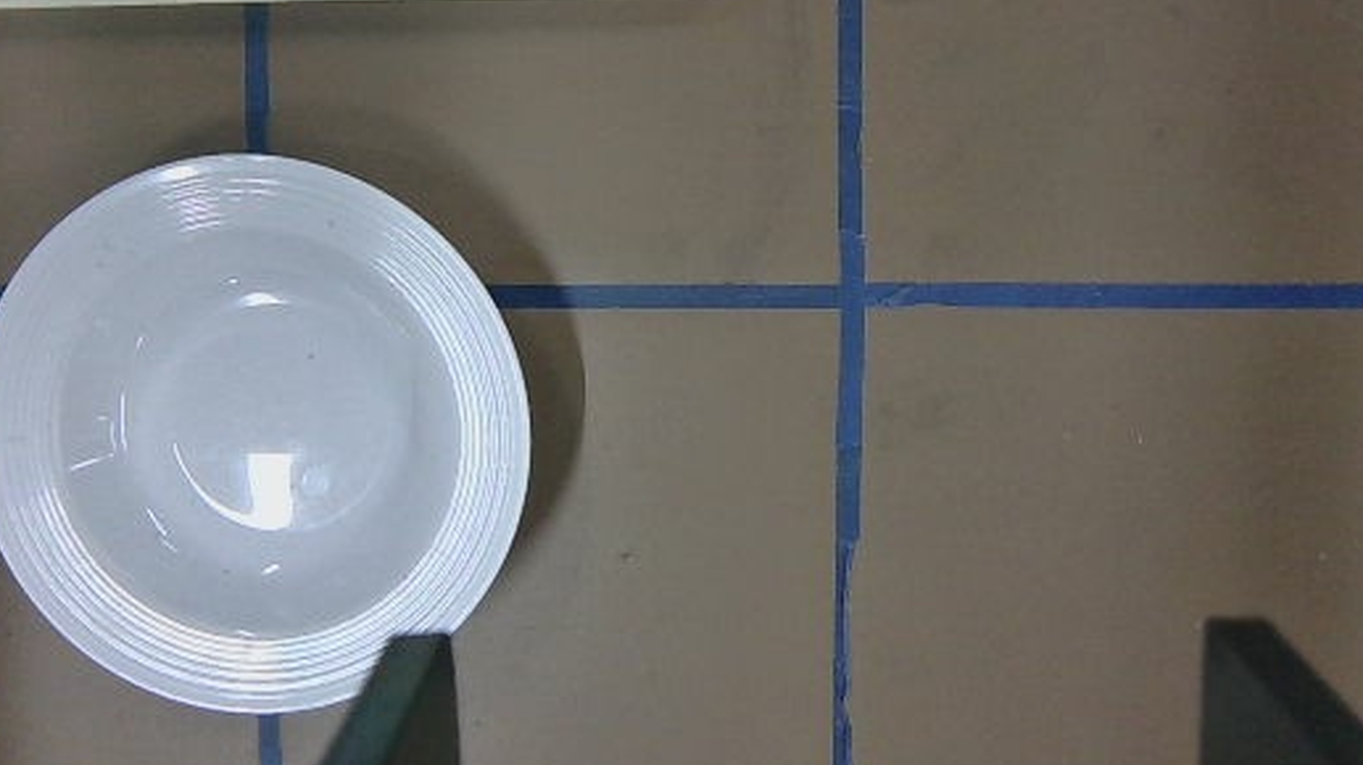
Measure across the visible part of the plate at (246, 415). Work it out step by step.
Physical size ≈ 22.2 cm
Edges: (17, 574), (482, 283)
Size in the image = √((482 - 17)² + (574 - 283)²) = 549 px
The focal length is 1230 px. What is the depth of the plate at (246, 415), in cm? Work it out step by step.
Depth = focal length × physical size / size in the image = 1230 × 22.2 / 549 = 49.7 cm
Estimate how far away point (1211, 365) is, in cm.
49.8
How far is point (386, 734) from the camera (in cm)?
12.1
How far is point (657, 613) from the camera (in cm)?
51.3
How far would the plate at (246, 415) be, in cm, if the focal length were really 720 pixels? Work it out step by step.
Depth = focal length × physical size / size in the image = 720 × 22.2 / 549 = 29.1 cm
